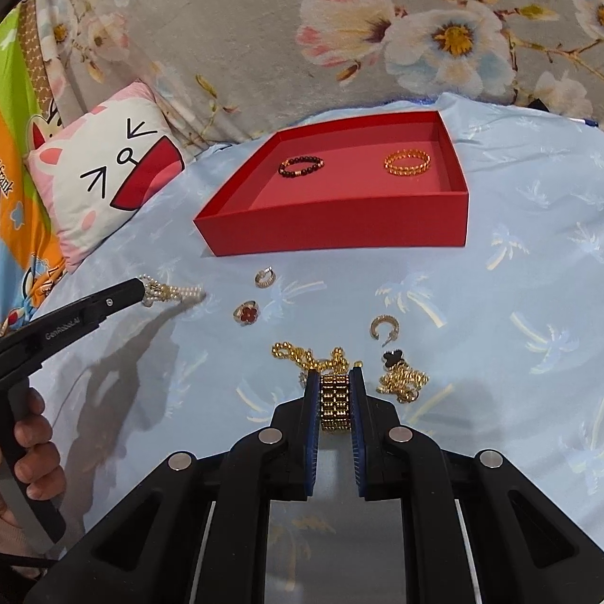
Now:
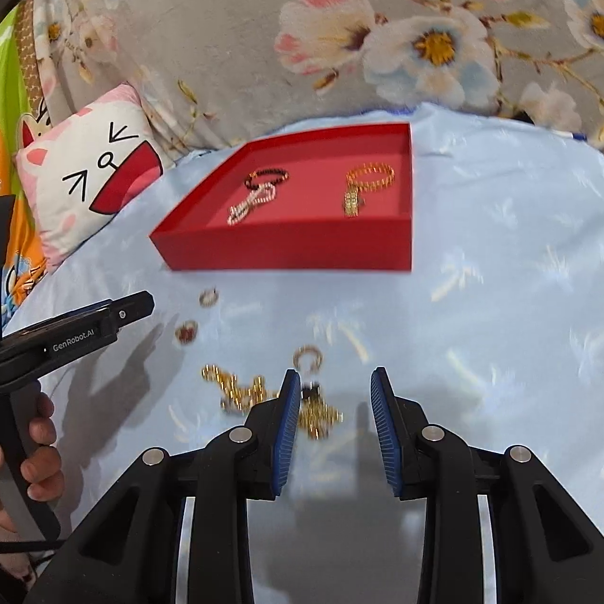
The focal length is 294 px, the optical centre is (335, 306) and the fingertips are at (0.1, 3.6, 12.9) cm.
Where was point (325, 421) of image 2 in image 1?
[413, 384]
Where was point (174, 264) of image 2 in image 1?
[219, 249]
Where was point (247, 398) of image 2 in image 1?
[328, 370]
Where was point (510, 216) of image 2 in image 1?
[540, 196]
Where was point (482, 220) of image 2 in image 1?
[516, 200]
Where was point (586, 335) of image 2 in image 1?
out of view
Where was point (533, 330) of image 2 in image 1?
[577, 295]
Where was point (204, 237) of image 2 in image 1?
[253, 219]
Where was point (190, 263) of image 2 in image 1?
[237, 247]
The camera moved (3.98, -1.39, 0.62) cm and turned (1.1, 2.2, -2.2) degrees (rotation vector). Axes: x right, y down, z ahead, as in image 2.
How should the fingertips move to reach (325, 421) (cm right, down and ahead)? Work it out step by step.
Same point in image 1: (413, 384)
Lens distortion: small
Without the rotation = (413, 384) rotated by (-1.1, -2.2, 2.2) degrees = (398, 392)
Shift in x = 398 - 325 = 73 px
Pixels from centre = 398 - 335 = 63 px
Depth = (focal length × move right - pixels from centre × move ahead) / shift = (294 × 3.98 - 63 × 0.62) / 73 = (1170.12 - 39.06) / 73 = 1131.06 / 73 = 15.5 cm
Right of the camera ≈ -0.5 cm
Down from the camera ≈ 6.4 cm
From the fingertips = (right, down, depth) - fingertips = (-0.5, 6.4, 15.5) - (0.1, 3.6, 12.9) = (-0.6, 2.8, 2.6) cm
Between the fingers? no
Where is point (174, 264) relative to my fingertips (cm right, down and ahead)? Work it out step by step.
Same point in image 1: (219, 249)
Lens distortion: too large to triangulate
Depth ≈ 26.4 cm
Right of the camera ≈ -16.2 cm
Down from the camera ≈ -4.2 cm
From the fingertips = (right, down, depth) - fingertips = (-16.2, -4.2, 26.4) - (0.1, 3.6, 12.9) = (-16.3, -7.8, 13.5) cm
Between the fingers? no
